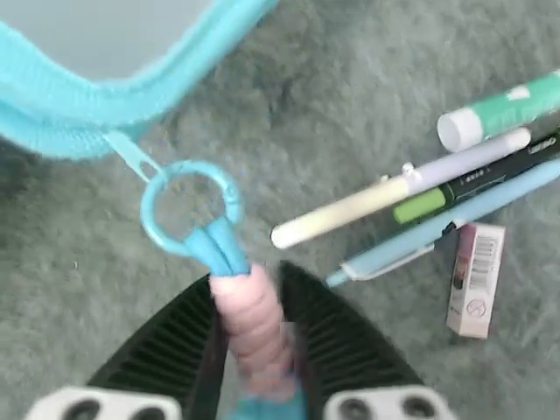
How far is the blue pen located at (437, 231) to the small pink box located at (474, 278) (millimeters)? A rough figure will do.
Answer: 30
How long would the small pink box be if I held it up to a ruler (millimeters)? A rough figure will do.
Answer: 59
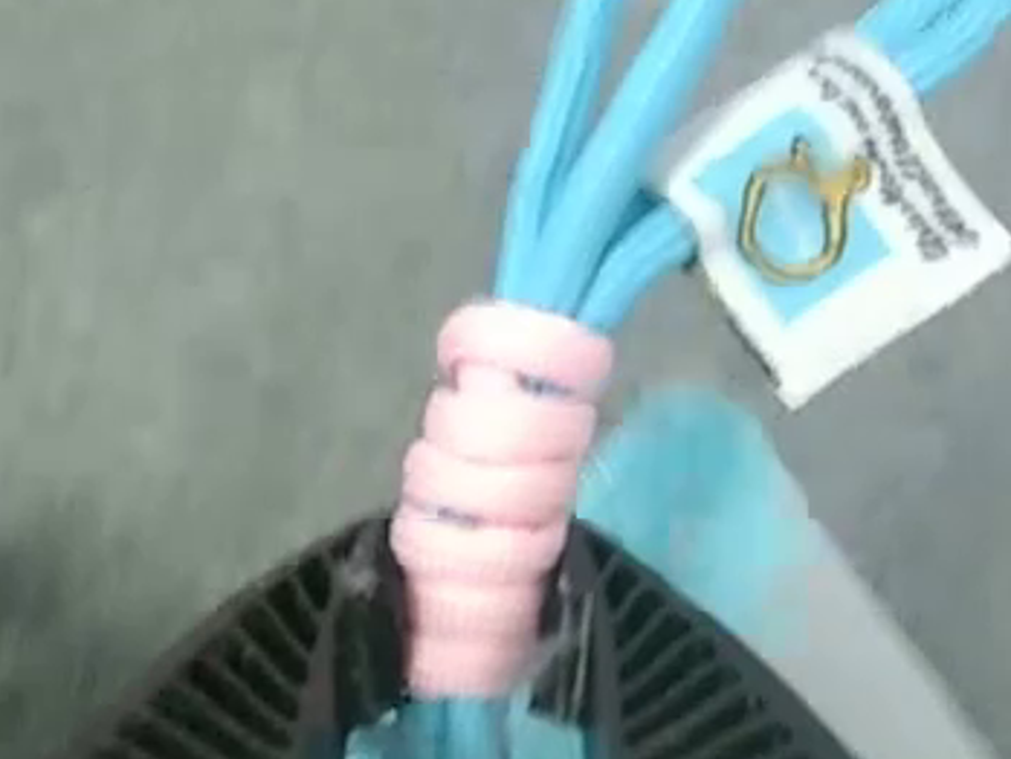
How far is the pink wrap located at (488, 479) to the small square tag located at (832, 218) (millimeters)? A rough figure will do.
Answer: 41
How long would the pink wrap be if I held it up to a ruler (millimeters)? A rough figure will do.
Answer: 38
